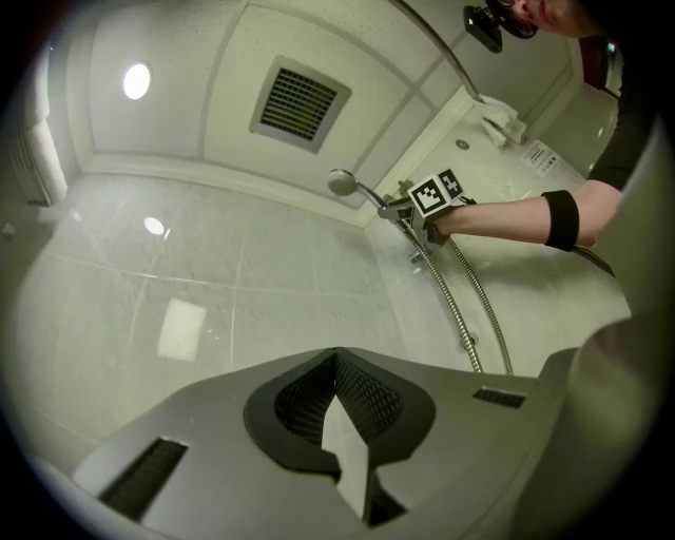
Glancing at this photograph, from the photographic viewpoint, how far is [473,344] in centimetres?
31.9

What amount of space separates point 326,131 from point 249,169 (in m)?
0.33

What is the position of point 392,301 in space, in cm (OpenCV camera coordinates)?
(24.7, 14.2, 63.5)

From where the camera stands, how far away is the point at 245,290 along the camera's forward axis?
14.80 inches

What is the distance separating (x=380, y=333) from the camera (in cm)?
51.9

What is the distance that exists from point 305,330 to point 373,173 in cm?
69.1

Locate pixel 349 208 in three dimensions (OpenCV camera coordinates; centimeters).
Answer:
(8.3, -30.9, 80.0)

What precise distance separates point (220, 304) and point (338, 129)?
66.5cm

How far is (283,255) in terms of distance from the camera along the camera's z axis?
49.6cm

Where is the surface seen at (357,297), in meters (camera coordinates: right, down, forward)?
(0.082, 0.110, 0.556)

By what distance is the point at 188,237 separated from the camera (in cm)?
35.4

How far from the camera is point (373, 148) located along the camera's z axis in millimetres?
546

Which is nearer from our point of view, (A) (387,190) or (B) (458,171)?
(B) (458,171)

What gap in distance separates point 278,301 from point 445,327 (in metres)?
0.52

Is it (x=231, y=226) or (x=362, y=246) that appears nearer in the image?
(x=231, y=226)

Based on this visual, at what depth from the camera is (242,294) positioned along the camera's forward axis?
0.36 metres

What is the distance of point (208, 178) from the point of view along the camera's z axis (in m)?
0.47

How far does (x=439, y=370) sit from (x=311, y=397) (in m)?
0.07

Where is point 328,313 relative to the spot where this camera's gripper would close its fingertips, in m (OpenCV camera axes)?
(-0.024, 0.086, 0.355)

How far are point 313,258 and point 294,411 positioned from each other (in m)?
0.51

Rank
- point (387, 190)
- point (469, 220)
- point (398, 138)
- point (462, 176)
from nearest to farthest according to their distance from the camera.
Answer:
point (469, 220), point (462, 176), point (398, 138), point (387, 190)

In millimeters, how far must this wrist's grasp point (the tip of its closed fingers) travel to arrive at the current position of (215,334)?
333

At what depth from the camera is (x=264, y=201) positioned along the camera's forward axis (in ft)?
1.91

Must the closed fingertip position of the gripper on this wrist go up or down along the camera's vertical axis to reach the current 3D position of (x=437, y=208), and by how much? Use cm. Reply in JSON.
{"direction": "up", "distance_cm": 16.5}

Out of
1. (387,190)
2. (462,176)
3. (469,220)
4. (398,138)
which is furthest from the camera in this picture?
(387,190)

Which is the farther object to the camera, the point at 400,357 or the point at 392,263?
the point at 392,263

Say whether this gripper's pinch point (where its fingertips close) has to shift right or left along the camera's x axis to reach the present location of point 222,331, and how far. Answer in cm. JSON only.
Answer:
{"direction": "left", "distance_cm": 25.6}
